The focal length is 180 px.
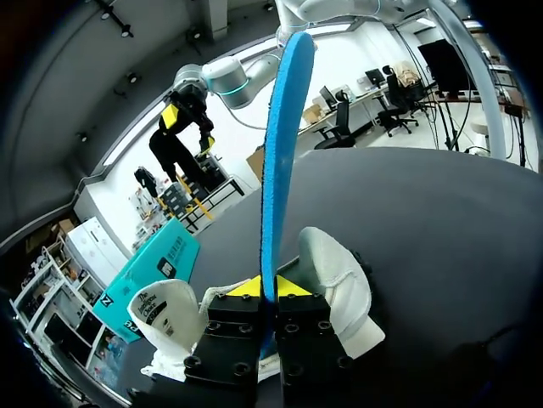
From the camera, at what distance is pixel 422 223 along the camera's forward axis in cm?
17.3

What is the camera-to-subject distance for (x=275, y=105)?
6.3cm

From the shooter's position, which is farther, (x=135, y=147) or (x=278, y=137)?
(x=135, y=147)

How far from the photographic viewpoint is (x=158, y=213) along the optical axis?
295.7cm

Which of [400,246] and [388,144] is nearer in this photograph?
[400,246]

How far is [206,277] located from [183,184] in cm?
212.9

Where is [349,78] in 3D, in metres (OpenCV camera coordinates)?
(1.744, -2.853, 2.892)

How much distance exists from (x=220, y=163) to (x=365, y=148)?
2.774 meters

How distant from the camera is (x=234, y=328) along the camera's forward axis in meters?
0.064

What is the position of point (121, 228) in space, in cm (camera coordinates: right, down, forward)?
(-288.8, 38.4, 259.9)

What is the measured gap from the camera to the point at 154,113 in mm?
2271

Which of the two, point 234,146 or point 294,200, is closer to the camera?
point 294,200

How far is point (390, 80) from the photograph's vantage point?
67.87 inches

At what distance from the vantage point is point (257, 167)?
2321mm

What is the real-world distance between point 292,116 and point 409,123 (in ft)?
12.035

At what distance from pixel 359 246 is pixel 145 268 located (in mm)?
432

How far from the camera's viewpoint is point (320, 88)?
289.1 centimetres
